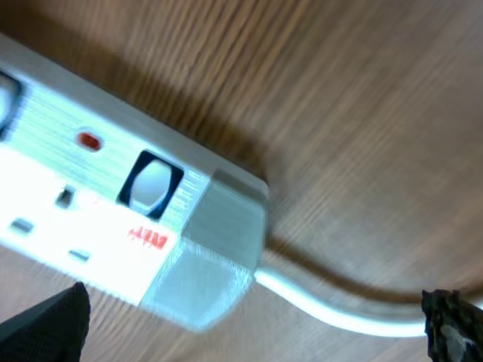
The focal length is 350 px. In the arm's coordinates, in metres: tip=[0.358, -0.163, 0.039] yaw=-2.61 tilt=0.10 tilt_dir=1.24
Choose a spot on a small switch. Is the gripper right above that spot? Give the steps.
Small switch: pixel (151, 185)
Spot straight below the gripper: (265, 231)
Error right in the image ≈ -0.038 m
Error up in the image ≈ 0.019 m
Image right, in the arm's axes = (cos(yaw), sin(yaw)) = (cos(-2.61), sin(-2.61)) = (-0.862, -0.507)
Image up, in the arm's axes = (-sin(yaw), cos(yaw)) = (0.507, -0.862)
Move = error right × image right + error up × image up = -0.038 × (-0.862, -0.507) + 0.019 × (0.507, -0.862) = (0.042, 0.003) m
Target = tip + move = (0.358, -0.163) + (0.042, 0.003) = (0.400, -0.160) m
Distance to move = √(0.042² + 0.003²) = 0.042 m
Lined up (within 0.02 m)? 0.042 ≥ 0.02, so no
